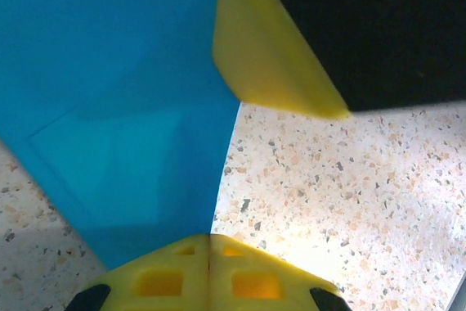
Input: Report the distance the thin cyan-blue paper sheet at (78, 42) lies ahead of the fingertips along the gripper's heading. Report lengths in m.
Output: Around 0.047 meters.
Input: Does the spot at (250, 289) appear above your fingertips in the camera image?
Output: No.
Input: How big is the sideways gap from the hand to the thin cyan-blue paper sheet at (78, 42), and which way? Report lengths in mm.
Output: 47 millimeters to the left.
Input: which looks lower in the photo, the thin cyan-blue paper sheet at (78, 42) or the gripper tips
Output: The gripper tips.
